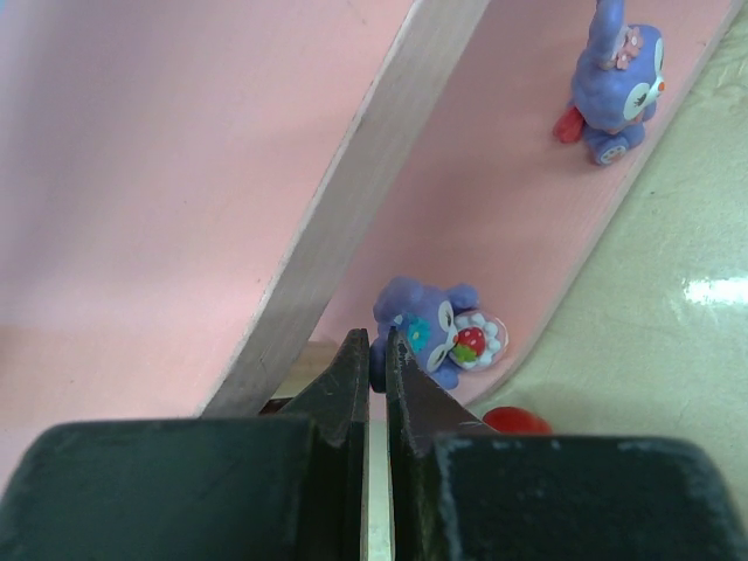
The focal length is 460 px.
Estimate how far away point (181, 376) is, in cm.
8.0
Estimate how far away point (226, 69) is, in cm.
8.6
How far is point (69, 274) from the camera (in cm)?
10.7
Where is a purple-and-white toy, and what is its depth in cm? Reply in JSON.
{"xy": [616, 82], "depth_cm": 15.8}
